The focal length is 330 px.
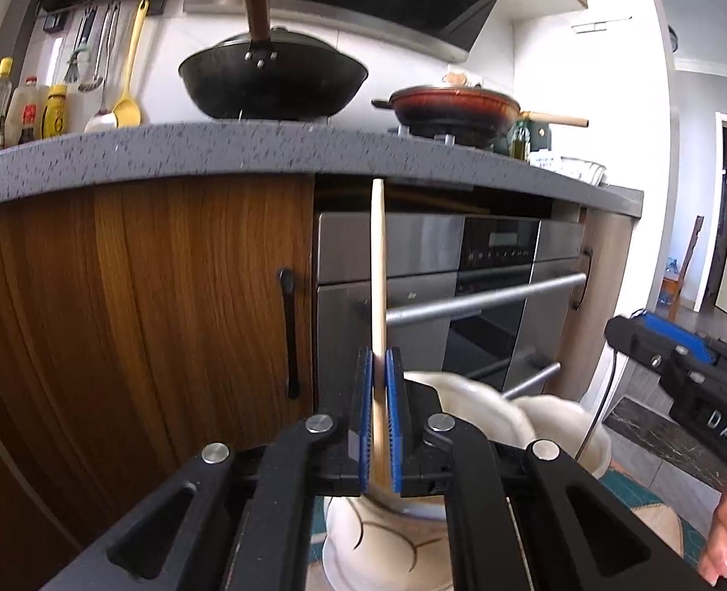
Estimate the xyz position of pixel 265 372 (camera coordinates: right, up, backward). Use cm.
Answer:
(-10.8, -8.5, -34.9)

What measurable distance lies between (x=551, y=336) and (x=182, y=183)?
736 mm

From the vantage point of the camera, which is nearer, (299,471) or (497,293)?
(299,471)

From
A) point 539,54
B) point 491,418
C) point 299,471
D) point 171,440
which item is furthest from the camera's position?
point 539,54

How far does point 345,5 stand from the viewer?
637mm

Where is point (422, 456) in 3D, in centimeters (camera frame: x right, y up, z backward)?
(1.4, -3.9, -7.2)

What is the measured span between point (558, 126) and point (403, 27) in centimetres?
66.4

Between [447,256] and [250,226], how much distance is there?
0.815 feet

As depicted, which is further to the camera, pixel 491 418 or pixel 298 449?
pixel 491 418

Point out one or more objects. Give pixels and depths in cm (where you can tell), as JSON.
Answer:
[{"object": "pot", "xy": [380, 550], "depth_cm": 10.1}, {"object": "wooden stick", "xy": [378, 270]}]

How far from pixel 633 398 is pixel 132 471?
1716 mm

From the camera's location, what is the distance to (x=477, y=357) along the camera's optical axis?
1.742 ft

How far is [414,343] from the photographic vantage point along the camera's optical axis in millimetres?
441

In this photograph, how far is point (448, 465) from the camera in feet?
0.226

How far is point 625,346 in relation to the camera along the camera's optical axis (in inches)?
5.02

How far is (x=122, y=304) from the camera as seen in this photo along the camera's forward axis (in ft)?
0.824

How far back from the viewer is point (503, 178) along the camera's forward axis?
0.387m

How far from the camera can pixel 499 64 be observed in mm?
1006
